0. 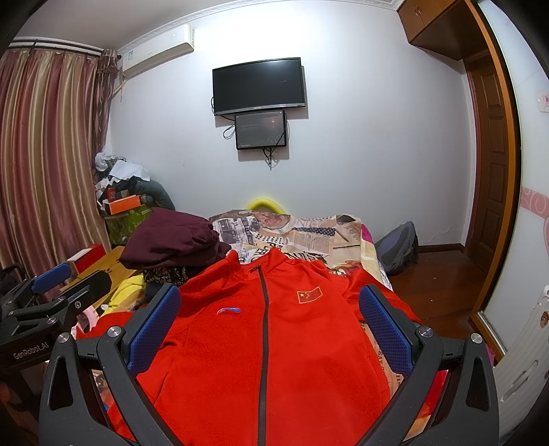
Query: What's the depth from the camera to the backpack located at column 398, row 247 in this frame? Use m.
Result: 1.35 m
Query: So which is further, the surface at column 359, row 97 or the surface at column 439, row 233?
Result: the surface at column 439, row 233
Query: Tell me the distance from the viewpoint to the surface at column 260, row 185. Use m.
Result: 1.65 m
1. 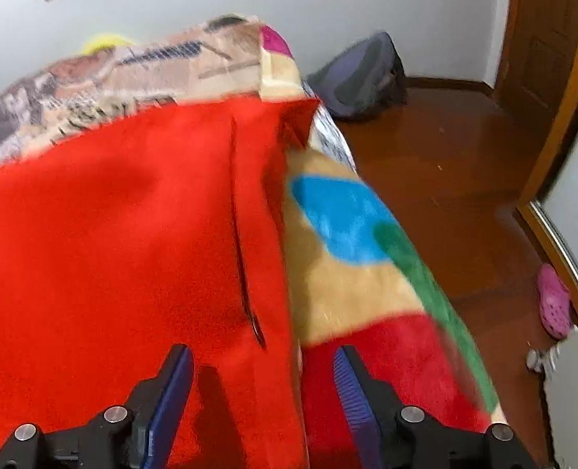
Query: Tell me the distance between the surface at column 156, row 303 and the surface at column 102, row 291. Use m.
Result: 0.03 m
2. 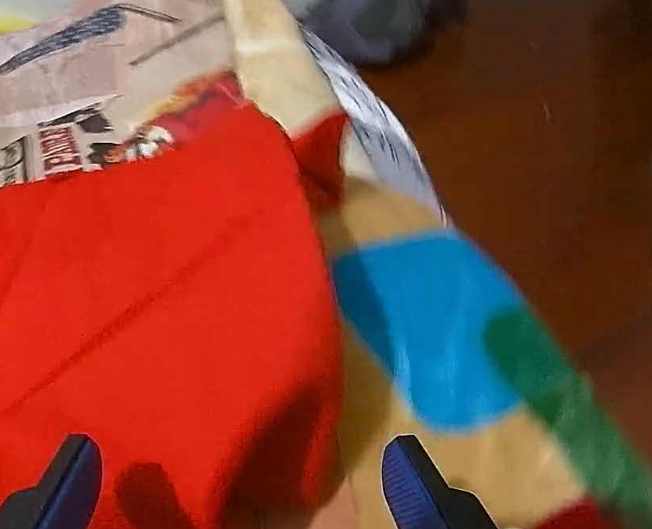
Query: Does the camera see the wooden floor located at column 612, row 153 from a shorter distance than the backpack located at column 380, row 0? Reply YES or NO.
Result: YES
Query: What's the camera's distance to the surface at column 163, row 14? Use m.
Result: 0.54 m
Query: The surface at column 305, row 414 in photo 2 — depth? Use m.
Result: 0.15 m
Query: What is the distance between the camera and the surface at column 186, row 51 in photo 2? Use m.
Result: 0.53 m
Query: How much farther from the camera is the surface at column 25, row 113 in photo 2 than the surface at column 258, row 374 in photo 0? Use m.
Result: 0.23 m
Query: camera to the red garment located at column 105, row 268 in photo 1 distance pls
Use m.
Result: 0.15 m
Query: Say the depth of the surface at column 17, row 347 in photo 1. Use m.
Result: 0.11 m
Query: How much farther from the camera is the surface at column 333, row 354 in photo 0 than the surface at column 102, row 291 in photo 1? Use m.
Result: 0.13 m
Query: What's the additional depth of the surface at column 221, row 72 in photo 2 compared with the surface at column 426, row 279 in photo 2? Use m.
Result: 0.27 m
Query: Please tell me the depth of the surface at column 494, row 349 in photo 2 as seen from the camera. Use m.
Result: 0.20 m
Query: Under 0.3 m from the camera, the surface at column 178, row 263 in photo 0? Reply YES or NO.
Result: NO
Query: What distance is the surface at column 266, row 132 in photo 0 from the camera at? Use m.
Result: 1.43 m
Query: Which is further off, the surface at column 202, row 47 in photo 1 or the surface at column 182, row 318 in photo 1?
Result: the surface at column 202, row 47 in photo 1
